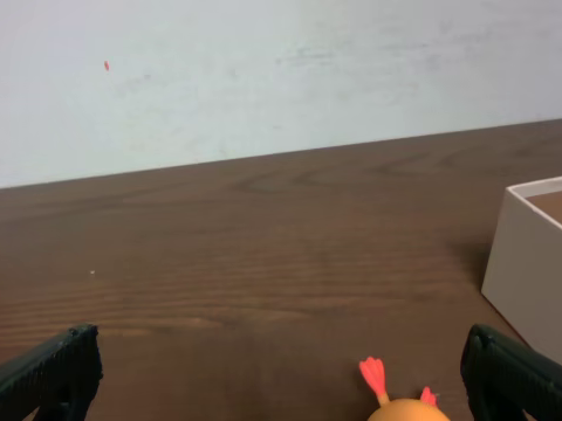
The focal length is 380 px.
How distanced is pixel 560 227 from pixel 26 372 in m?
0.254

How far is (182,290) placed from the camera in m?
0.363

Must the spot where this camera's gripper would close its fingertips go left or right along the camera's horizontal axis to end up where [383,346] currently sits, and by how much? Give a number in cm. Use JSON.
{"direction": "right", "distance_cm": 7.9}

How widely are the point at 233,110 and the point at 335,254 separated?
0.288 meters

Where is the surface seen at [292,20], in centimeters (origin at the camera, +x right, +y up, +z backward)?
(1.5, 25.2, -50.2)

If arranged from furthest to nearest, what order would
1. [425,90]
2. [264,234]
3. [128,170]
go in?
[128,170], [425,90], [264,234]

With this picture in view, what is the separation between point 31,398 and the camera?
2.74 inches

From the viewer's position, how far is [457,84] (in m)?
0.560

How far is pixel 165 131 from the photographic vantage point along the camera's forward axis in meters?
0.574

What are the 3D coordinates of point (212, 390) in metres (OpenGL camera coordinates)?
(-0.049, -0.129, -0.270)

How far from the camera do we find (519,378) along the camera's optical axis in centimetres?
7.4

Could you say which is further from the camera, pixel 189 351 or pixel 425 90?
pixel 425 90

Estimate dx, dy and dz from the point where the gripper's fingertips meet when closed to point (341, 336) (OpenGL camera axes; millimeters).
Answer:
(49, -65, -204)

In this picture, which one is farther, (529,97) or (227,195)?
(529,97)

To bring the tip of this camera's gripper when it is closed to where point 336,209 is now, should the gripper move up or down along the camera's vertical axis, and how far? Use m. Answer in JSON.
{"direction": "up", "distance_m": 0.035}

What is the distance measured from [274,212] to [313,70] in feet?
0.719

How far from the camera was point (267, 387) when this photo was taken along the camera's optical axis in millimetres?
268

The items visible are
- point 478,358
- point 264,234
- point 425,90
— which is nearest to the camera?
point 478,358

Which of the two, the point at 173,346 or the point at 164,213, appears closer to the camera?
the point at 173,346

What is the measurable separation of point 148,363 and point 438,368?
217mm

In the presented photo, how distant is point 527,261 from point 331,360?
0.150 meters

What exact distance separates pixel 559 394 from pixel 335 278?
0.293 meters

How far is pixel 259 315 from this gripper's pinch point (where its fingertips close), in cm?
23.9

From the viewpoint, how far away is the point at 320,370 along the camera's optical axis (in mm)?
276

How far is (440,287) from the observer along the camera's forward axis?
332 mm

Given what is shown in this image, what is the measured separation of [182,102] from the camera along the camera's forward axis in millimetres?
551

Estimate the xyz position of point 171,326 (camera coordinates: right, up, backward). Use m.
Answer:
(-0.094, -0.100, -0.325)
